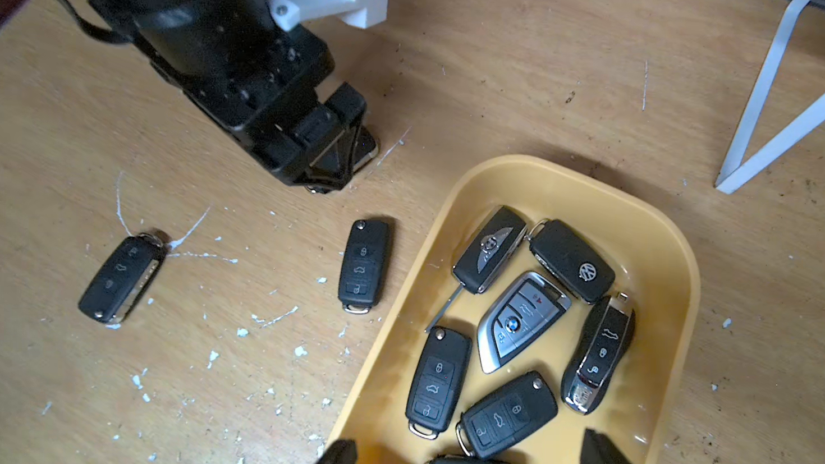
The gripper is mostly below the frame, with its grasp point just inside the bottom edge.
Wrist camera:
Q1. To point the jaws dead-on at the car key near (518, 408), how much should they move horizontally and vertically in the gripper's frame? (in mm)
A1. 38 millimeters right and 119 millimeters down

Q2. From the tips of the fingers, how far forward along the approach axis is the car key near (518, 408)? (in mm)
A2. 119 millimeters

